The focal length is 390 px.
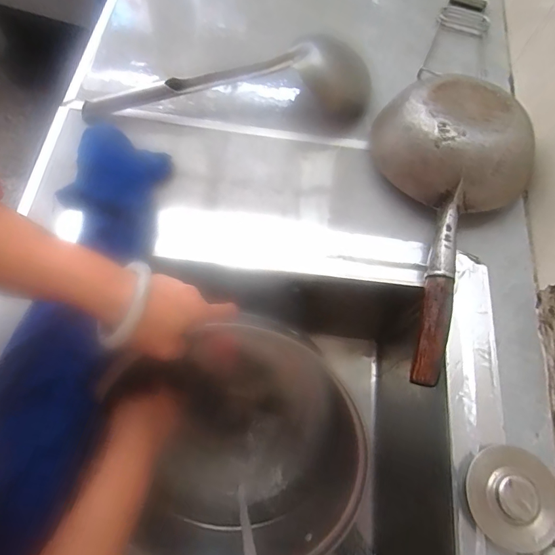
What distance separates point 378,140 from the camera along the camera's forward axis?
18.09 inches

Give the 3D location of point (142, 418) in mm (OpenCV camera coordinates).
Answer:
(-140, 146, 396)

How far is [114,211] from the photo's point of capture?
0.423 m

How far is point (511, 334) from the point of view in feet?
1.387

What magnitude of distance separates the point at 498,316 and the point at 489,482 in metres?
0.170

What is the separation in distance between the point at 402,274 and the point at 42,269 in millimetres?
352

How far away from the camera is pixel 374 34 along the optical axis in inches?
23.19

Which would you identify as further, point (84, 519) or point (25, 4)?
point (25, 4)

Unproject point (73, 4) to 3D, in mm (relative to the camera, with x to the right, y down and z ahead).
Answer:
(-576, -767, 1097)

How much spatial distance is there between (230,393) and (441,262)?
0.309 meters

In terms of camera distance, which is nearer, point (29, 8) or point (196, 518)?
point (196, 518)

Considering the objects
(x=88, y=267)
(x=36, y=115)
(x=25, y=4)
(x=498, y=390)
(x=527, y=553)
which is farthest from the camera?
(x=36, y=115)

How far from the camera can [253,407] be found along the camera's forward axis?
517 millimetres

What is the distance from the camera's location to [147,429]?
0.395 meters

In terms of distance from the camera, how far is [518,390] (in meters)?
0.400

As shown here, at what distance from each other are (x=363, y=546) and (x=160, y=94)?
0.632 metres

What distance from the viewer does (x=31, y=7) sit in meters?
1.159

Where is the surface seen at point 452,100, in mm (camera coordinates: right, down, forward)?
(199, -200, 445)

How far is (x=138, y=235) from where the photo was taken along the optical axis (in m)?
0.427

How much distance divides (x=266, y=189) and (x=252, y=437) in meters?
0.326

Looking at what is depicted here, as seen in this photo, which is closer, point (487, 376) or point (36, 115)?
point (487, 376)

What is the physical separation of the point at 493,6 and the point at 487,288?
1.592 feet

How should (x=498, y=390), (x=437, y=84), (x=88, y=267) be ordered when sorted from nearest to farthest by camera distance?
(x=88, y=267), (x=498, y=390), (x=437, y=84)
